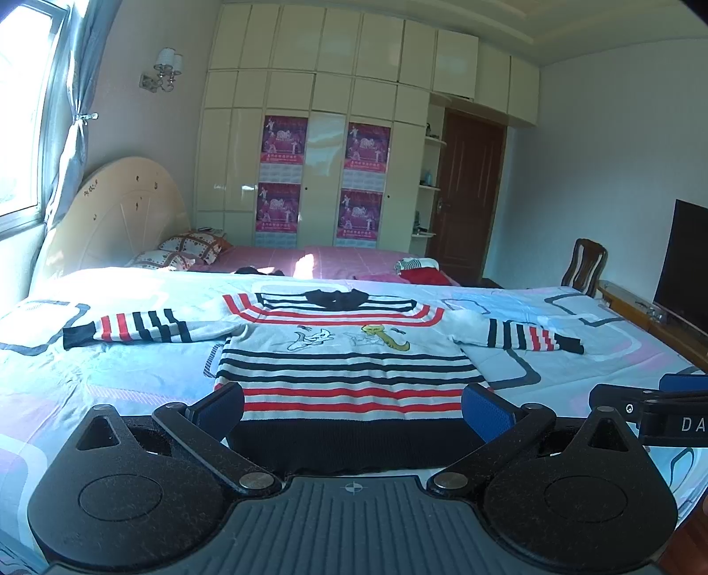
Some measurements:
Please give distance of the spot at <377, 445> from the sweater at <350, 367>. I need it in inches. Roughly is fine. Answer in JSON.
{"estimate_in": 7}
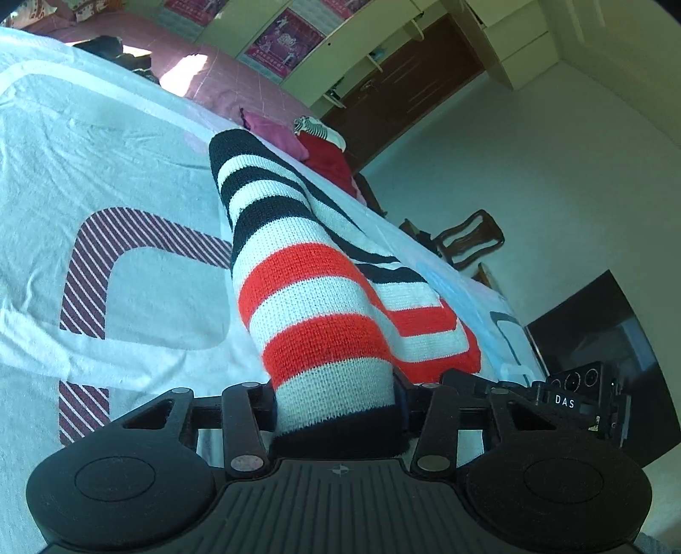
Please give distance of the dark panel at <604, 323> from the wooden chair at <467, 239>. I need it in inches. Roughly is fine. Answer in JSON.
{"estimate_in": 49}
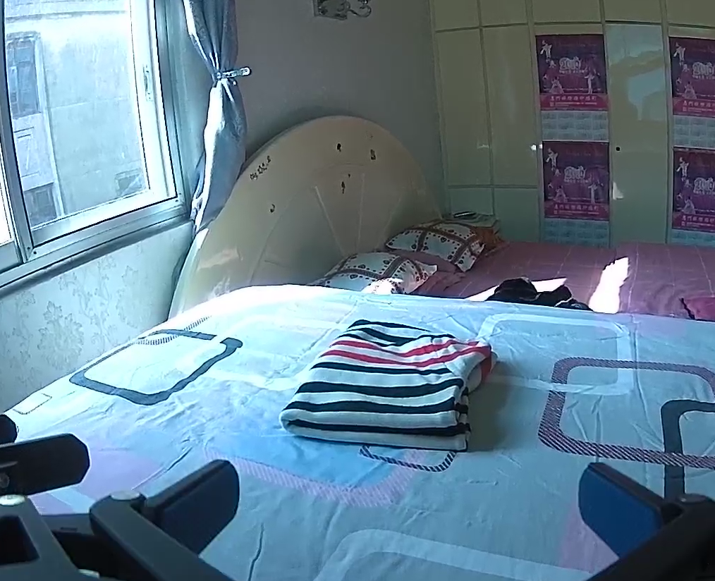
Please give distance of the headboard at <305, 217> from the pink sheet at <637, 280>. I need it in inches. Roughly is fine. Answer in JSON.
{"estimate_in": 47}
